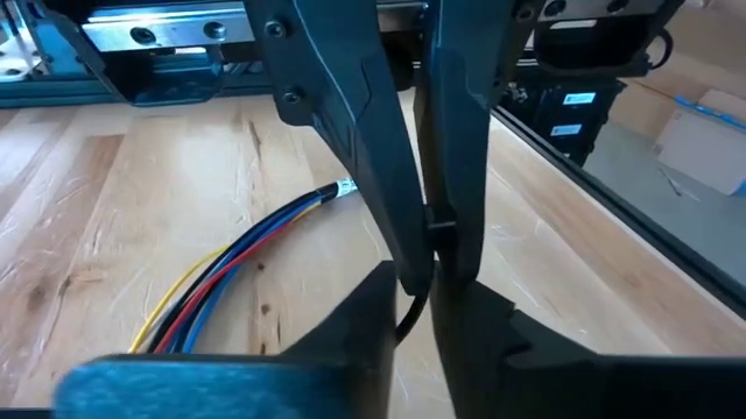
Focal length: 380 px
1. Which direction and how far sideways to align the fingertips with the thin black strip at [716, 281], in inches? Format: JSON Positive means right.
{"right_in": 7.0}
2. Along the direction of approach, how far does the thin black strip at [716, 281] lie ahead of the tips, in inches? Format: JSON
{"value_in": 3.3}
